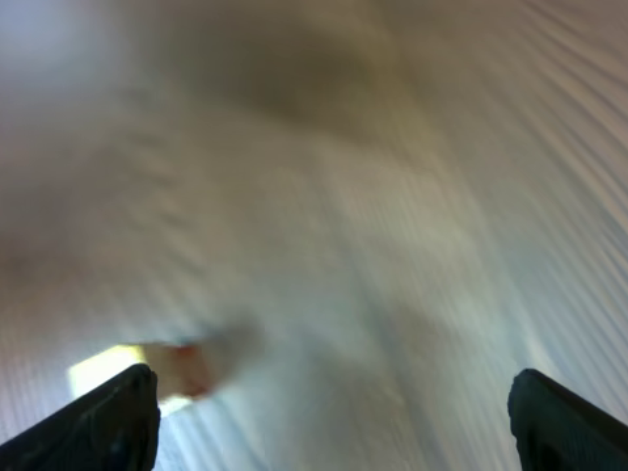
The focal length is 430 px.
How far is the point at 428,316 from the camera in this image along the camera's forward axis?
0.234 m

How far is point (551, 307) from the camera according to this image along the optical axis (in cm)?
22.3

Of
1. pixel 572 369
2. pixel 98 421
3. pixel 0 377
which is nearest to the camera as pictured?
pixel 98 421

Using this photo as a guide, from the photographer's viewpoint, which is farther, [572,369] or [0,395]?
[0,395]

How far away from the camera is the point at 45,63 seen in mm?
310

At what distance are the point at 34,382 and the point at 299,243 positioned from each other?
0.591 feet

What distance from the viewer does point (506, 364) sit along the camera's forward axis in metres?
0.222

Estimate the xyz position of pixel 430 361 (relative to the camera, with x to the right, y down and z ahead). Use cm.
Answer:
(6.4, 6.9, 22.9)

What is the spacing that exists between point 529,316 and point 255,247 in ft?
0.527

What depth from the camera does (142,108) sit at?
0.952 feet

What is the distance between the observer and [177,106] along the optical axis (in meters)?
0.286

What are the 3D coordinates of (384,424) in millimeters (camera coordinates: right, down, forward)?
(38, 102, 227)

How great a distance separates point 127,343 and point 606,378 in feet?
0.882

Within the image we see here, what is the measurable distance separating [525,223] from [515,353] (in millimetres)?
72

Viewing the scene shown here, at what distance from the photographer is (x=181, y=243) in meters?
0.267

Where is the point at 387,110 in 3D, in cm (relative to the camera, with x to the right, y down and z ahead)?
(4.6, -7.7, 26.0)

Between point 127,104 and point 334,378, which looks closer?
point 334,378

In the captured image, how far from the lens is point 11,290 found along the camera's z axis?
281mm

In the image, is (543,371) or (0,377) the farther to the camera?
(0,377)

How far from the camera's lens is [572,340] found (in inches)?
8.59

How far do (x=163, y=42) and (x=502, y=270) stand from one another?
26.6 centimetres

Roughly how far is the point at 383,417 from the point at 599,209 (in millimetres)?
168

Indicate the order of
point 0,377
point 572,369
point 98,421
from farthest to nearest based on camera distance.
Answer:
1. point 0,377
2. point 572,369
3. point 98,421
